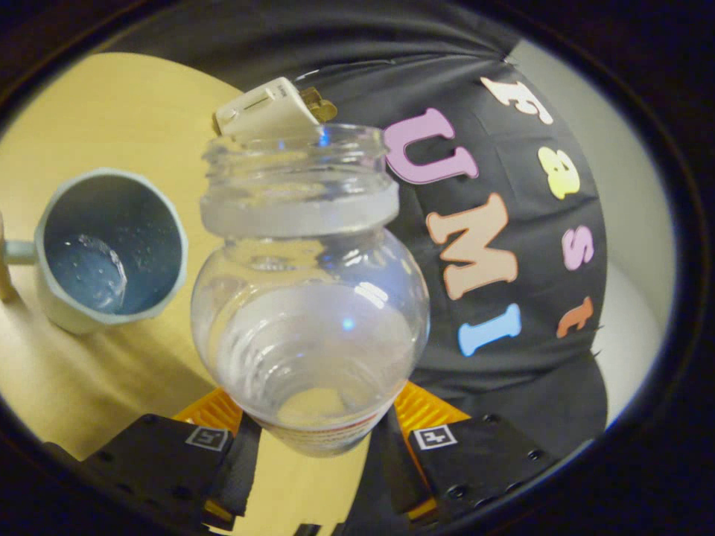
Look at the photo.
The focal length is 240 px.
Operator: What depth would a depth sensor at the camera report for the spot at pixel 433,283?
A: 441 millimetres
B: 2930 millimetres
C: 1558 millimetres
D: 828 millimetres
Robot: D
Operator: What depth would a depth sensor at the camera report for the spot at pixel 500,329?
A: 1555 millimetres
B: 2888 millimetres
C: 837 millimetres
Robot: C
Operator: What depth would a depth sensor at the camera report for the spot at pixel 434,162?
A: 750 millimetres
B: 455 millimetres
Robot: A
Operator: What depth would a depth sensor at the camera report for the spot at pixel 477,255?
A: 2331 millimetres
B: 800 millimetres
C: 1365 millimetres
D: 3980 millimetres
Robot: B
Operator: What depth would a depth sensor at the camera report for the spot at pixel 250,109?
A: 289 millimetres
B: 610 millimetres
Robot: A
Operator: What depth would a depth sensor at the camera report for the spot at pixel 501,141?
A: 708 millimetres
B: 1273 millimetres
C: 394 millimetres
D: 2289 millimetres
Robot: A
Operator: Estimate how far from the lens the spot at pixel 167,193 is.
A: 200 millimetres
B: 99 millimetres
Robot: A
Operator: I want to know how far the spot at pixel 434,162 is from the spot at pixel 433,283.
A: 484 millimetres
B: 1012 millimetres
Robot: A
